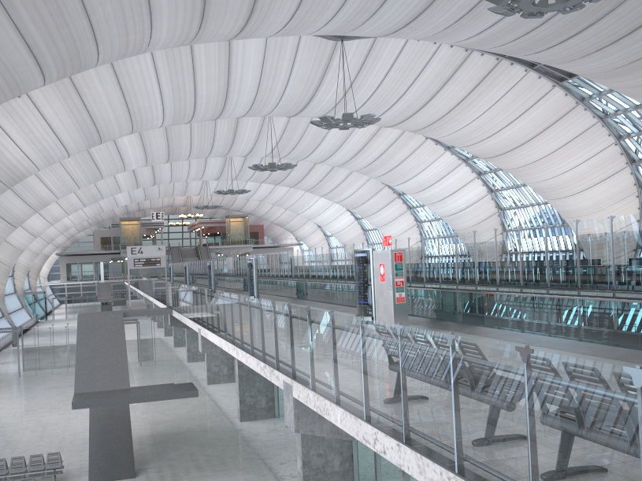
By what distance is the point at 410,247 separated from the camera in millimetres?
20784

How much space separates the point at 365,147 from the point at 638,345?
55.5 meters

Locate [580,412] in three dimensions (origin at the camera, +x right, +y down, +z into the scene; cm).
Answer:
(142, 94, 381)

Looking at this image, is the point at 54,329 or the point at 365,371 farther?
the point at 54,329

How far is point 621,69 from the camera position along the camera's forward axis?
3472 cm

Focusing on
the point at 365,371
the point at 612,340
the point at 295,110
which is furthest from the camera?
the point at 295,110

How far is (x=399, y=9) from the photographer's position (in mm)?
29410

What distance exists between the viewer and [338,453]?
20470 mm

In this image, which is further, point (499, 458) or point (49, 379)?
point (49, 379)

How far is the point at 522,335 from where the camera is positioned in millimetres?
12434

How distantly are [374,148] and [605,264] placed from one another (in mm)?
52634

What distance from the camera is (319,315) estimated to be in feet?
27.7

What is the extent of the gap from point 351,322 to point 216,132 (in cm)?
5416

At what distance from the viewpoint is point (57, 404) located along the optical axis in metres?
35.0

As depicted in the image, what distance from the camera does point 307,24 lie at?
29966 millimetres

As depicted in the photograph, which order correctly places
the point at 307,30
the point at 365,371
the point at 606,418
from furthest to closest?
the point at 307,30, the point at 365,371, the point at 606,418

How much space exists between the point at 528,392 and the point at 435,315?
11.8m

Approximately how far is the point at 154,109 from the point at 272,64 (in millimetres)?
7679

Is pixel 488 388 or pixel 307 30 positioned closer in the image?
pixel 488 388

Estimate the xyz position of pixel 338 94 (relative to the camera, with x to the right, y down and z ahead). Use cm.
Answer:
(112, -945, 4552)

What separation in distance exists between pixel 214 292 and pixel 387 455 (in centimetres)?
1053

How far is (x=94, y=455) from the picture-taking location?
23044mm

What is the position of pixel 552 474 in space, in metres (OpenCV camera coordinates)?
(1.36, 1.37, 4.06)
